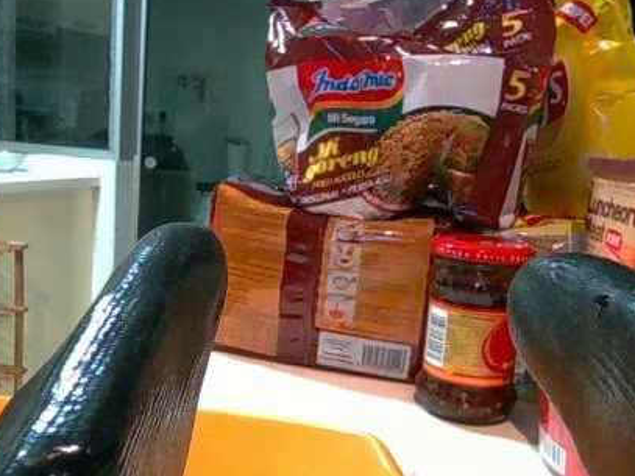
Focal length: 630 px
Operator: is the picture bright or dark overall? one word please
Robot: bright
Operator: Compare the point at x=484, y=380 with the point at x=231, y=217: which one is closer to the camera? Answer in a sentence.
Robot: Measured from the camera, the closer of the point at x=484, y=380 and the point at x=231, y=217 is the point at x=484, y=380.
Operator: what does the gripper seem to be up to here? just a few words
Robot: reaching toward grocery items
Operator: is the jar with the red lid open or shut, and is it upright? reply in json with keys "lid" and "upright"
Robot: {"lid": "shut", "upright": true}
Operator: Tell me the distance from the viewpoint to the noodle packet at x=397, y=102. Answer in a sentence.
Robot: The noodle packet at x=397, y=102 has a depth from the camera of 42.3 cm.
